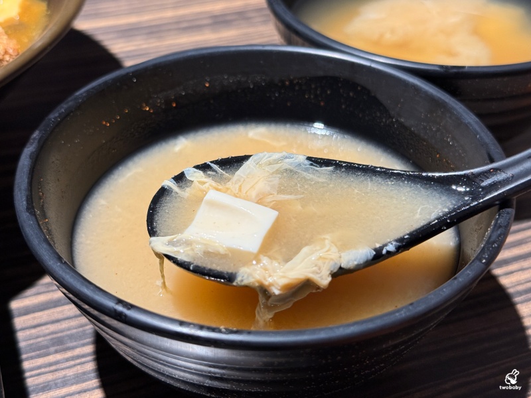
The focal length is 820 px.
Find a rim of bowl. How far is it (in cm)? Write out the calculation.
Position in the image: (245, 335)
Edge pixels: (18, 216), (496, 256)
Apparent span = sqrt((496 - 18)^2 + (256 - 216)^2) = 480 px
Real span: about 11.3 cm
Distance = focal length * real span / apparent span = 820 * 11.3 / 480 = 19.3 cm
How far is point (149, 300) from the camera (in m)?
0.232
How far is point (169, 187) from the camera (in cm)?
24.7
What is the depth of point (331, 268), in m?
0.218
